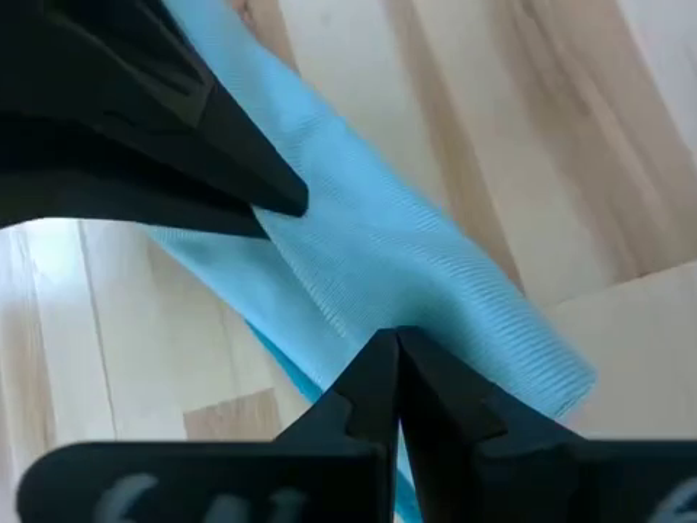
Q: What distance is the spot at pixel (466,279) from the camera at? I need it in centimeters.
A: 10.5
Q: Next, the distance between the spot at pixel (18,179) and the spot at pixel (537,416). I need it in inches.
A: 4.2
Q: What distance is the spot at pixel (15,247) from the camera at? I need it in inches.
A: 9.6
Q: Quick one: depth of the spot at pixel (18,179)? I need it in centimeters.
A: 9.6
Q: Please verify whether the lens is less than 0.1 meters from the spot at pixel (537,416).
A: Yes
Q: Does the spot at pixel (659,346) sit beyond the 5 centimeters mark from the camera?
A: Yes
